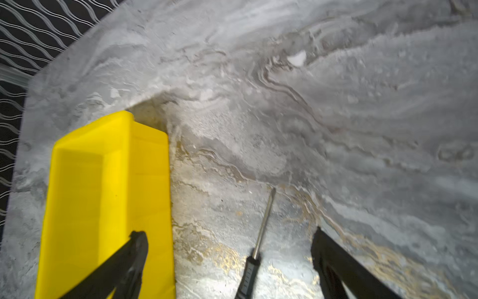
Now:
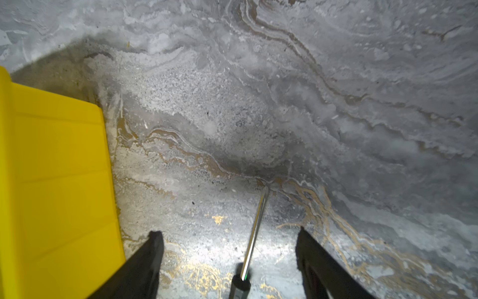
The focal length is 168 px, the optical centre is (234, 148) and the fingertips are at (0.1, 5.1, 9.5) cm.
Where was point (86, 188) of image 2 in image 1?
[156, 184]
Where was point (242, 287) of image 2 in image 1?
[253, 262]
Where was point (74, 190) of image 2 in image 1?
[150, 184]
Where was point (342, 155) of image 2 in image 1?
[328, 168]
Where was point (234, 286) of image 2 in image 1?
[247, 262]
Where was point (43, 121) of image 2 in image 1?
[140, 141]
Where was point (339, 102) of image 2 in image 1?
[325, 131]
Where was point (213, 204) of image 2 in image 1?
[235, 202]
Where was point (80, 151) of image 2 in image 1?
[155, 160]
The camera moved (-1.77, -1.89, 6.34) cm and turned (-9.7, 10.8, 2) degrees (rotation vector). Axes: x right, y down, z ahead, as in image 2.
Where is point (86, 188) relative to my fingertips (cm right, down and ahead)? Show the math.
Same point in image 1: (156, 184)
Lens distortion: small
Corrected for the turn = (156, 184) rotated by (9.7, -10.8, -2) degrees = (117, 161)
Shift in x = 117 - 86 = 31 px
Pixels from centre = 117 - 234 = -117 px
Depth = (focal length * move right - pixels from centre * move ahead) / shift = (168 * (-1.77) - (-117) * 6.34) / 31 = (-297.36 - (-741.78)) / 31 = 444.42 / 31 = 14.3 cm
Right of the camera: about -12.6 cm
Down from the camera: about 3.2 cm
From the fingertips = (right, down, depth) - fingertips = (-12.6, 3.2, 14.3) - (0.1, 5.1, 9.5) = (-12.7, -1.9, 4.8) cm
Would the fingertips close on that exact spot? no
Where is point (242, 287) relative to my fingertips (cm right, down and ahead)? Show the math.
Same point in image 1: (253, 262)
Lens distortion: small
Corrected for the turn = (253, 262) rotated by (9.7, -10.8, -2) degrees = (224, 224)
Shift in y = 224 - 287 = -63 px
Pixels from centre = 224 - 148 = 76 px
Depth = (focal length * move down - pixels from centre * move ahead) / shift = (168 * (-1.89) - 76 * 6.34) / (-63) = (-317.52 - 481.84) / (-63) = -799.36 / (-63) = 12.7 cm
Right of the camera: about 0.7 cm
Down from the camera: about 9.8 cm
From the fingertips = (right, down, depth) - fingertips = (0.7, 9.8, 12.7) - (0.1, 5.1, 9.5) = (0.6, 4.7, 3.2) cm
Would the fingertips close on that exact spot? no
